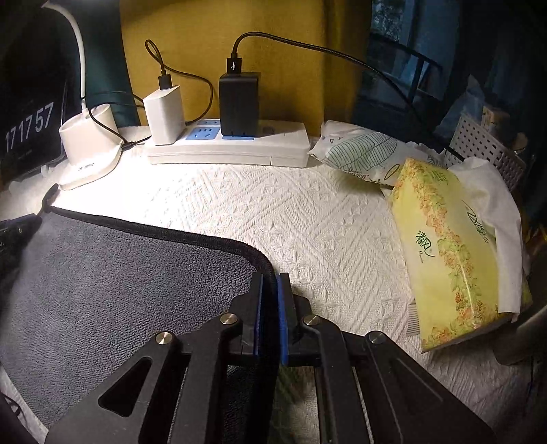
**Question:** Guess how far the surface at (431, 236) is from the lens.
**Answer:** 9.4 centimeters.

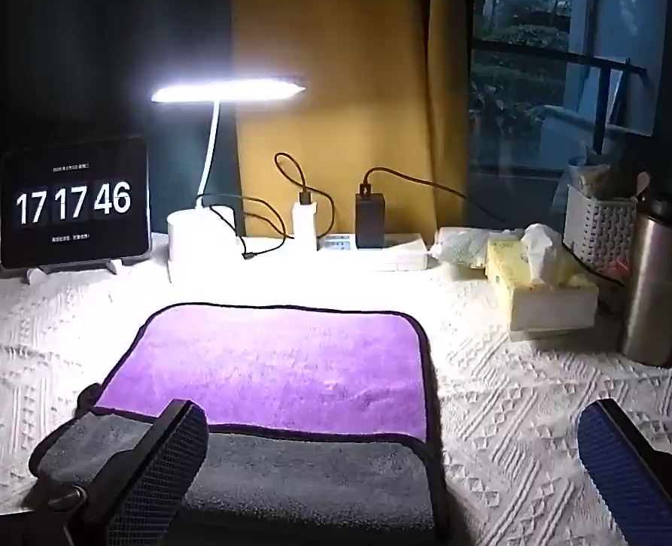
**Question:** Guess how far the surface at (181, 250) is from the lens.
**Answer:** 60.5 centimeters.

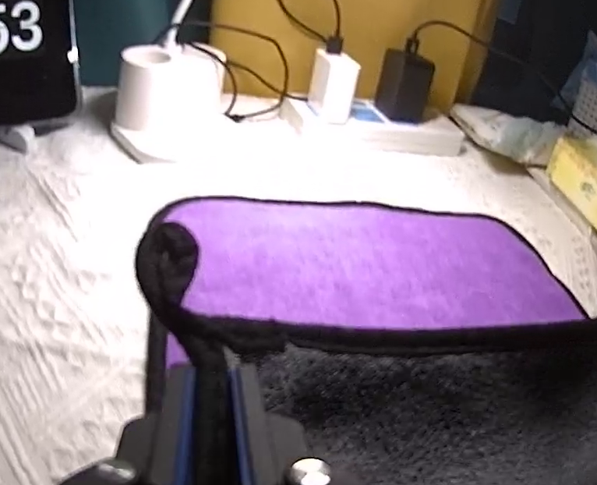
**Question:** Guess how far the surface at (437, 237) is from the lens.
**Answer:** 35.0 centimeters.

